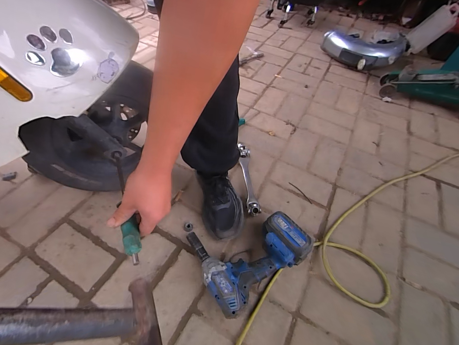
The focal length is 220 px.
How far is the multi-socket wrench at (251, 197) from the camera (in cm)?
65.3
